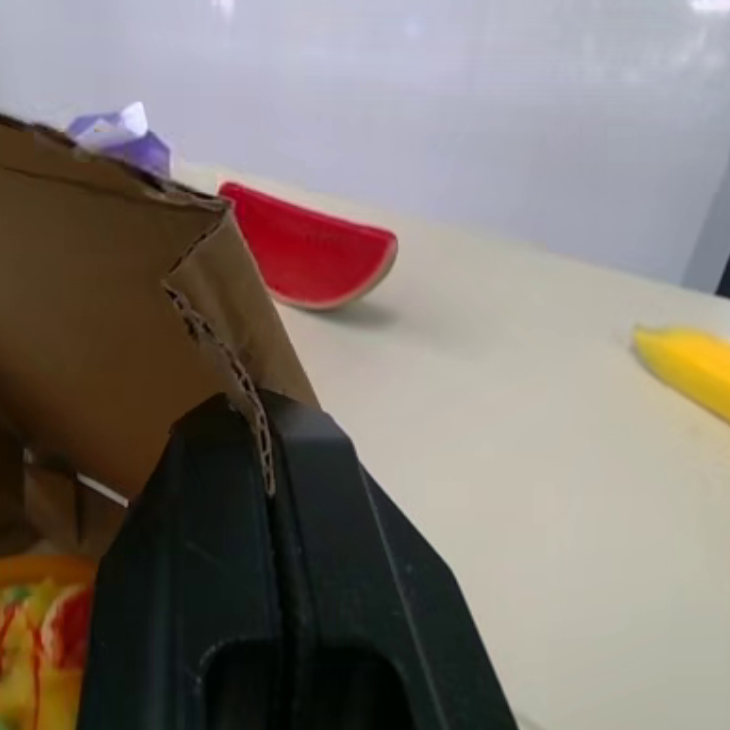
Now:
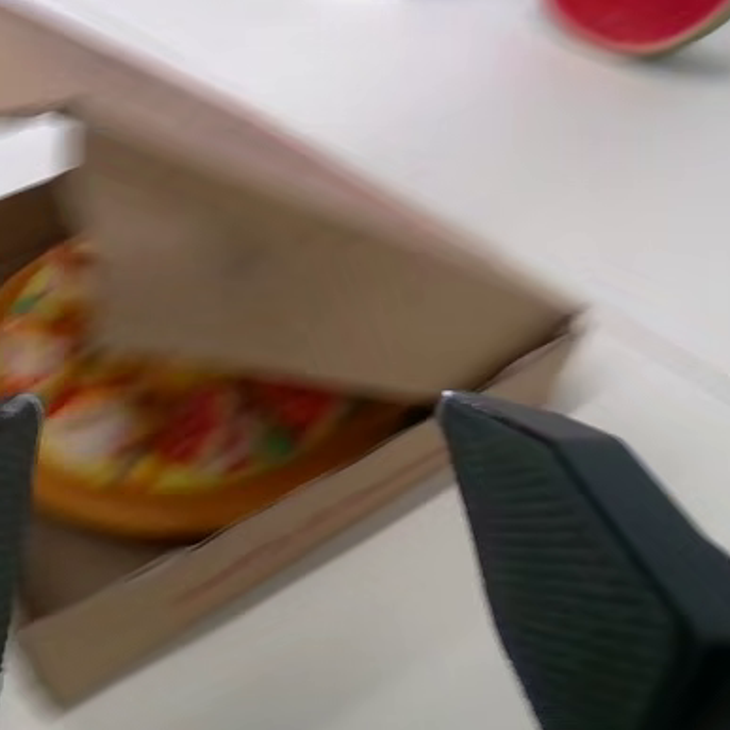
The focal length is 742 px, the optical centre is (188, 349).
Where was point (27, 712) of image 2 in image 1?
out of view
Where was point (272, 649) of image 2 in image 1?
out of view
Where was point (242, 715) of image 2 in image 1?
out of view
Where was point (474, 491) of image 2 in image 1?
on the gripper
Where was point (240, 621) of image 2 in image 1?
out of view
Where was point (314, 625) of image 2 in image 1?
out of view
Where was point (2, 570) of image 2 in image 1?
on the gripper
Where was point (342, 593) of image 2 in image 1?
out of view
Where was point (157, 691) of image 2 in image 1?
out of view
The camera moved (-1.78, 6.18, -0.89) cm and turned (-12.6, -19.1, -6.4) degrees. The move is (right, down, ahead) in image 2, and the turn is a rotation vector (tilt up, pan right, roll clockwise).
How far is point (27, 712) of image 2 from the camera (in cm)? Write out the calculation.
In image 1: out of view, so can't triangulate
Estimated depth ≈ 18.6 cm
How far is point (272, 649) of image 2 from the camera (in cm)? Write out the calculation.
In image 1: out of view, so can't triangulate
Estimated depth ≈ 19.0 cm
